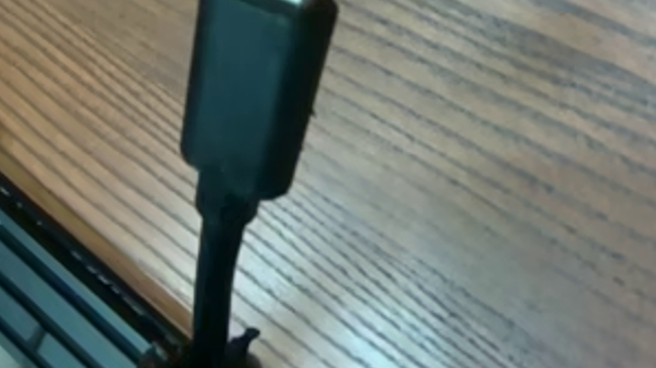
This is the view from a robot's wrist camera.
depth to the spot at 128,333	11.4 inches
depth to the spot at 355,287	10.8 inches
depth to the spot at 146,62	11.1 inches
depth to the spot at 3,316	12.2 inches
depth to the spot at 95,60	11.4 inches
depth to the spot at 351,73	10.1 inches
